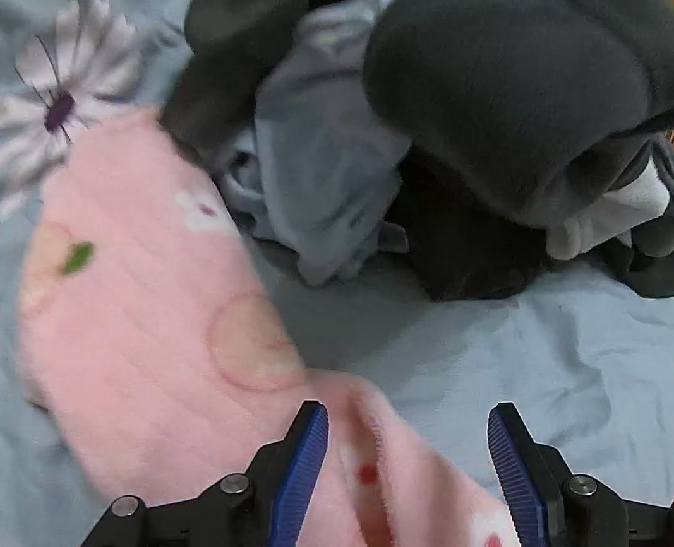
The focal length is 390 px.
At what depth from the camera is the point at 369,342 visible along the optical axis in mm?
163

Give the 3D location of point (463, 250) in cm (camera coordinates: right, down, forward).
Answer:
(5.9, -1.1, 17.5)

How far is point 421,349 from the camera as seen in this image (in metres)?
0.163

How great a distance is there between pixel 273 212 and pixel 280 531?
5.29 inches

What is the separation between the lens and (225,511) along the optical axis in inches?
2.55

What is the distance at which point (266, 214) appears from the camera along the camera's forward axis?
0.180 meters

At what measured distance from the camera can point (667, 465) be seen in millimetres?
127

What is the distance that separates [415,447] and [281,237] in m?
0.107

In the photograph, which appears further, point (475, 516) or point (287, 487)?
point (475, 516)

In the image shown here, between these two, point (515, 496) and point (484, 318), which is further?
point (484, 318)

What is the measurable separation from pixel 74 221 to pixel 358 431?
0.434ft

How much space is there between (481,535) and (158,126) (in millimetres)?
216

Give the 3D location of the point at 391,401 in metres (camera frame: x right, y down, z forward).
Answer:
(0.021, 0.051, 0.148)

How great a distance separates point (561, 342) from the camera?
0.544 ft

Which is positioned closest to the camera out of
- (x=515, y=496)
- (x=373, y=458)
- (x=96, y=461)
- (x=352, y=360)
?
(x=515, y=496)

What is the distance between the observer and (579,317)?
6.78 inches

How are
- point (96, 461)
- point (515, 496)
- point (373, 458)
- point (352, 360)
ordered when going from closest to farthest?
point (515, 496)
point (96, 461)
point (373, 458)
point (352, 360)

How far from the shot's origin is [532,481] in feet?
0.218

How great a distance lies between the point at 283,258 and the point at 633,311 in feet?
0.653

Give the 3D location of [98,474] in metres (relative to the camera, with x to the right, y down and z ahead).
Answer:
(-0.079, 0.060, 0.093)

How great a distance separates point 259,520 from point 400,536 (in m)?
0.054

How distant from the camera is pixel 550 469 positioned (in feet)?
0.230

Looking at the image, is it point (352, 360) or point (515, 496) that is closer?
point (515, 496)
